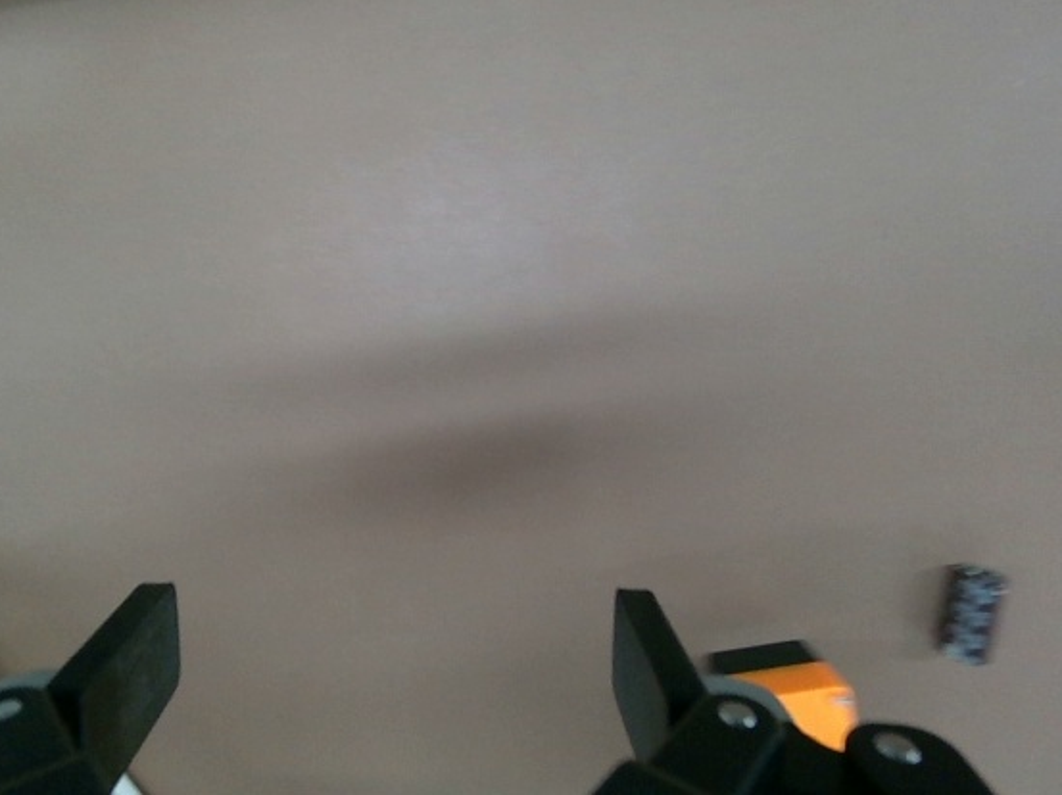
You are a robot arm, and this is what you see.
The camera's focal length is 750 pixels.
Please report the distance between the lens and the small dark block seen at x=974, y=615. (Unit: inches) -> Close to 20.0 in.
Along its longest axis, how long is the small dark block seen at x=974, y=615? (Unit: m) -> around 0.068 m
